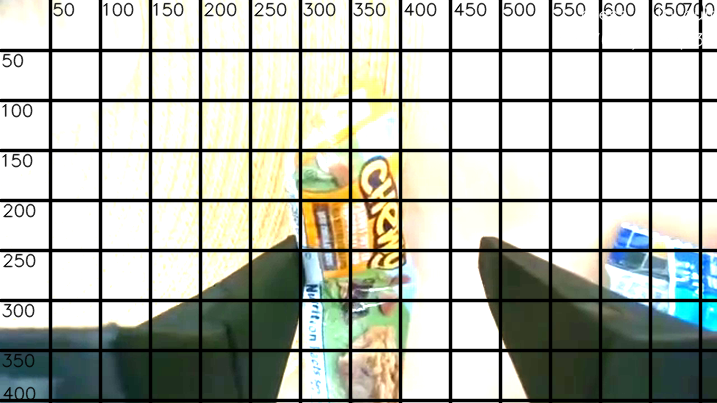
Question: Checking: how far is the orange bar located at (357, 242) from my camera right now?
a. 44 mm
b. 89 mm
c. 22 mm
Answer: b.

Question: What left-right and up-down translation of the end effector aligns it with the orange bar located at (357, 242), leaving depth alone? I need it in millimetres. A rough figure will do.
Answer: left 11 mm / up 15 mm

